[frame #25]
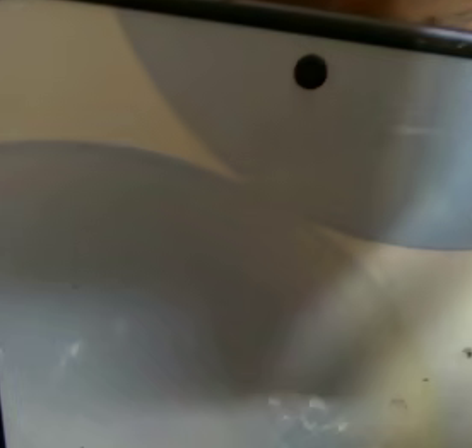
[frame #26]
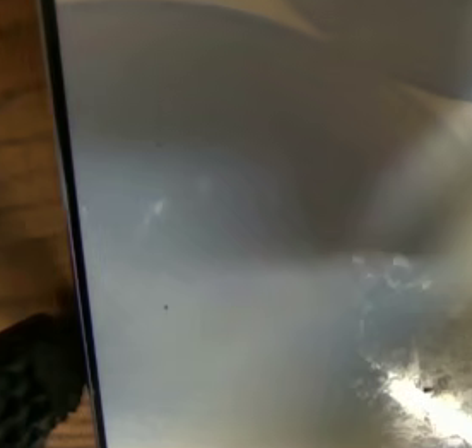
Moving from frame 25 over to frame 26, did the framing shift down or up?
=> down
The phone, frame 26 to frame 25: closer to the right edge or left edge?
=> left edge
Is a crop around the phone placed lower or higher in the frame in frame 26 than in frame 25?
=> higher
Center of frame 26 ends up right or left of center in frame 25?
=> left
